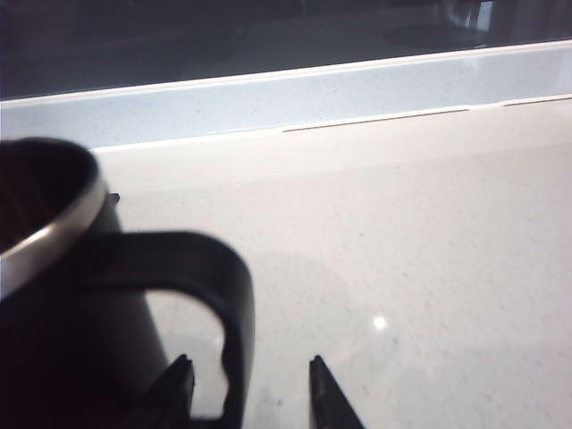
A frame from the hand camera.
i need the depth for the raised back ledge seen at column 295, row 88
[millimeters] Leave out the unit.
400
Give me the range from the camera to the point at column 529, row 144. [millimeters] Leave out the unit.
342
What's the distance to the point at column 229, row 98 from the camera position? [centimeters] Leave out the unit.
39.9
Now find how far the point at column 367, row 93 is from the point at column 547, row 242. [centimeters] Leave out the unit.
23.4
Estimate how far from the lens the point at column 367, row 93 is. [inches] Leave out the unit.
16.1
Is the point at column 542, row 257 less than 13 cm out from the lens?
No.
